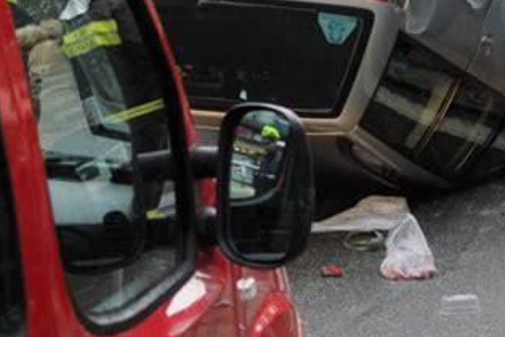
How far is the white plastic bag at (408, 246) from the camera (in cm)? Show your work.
Opposite edges: (407, 212), (407, 281)
Real size: about 31.2 cm
Size in pixels = 281 - 212 = 69 px
Focal length: about 1680 px
Depth = focal length * real size / size in pixels = 1680 * 31.2 / 69 = 759.7 cm
